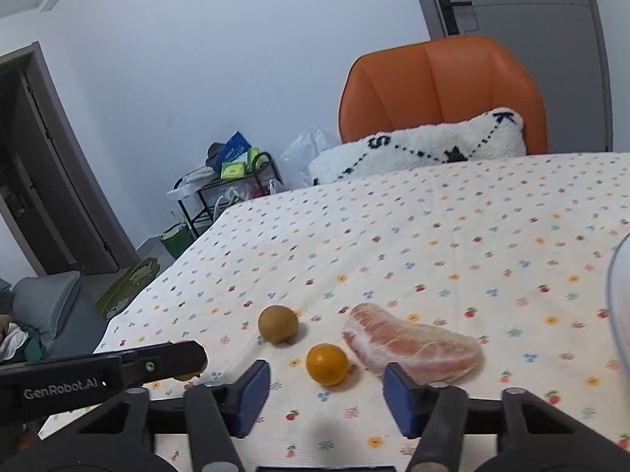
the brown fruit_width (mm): 29
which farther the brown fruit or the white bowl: brown fruit
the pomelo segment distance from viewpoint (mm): 183
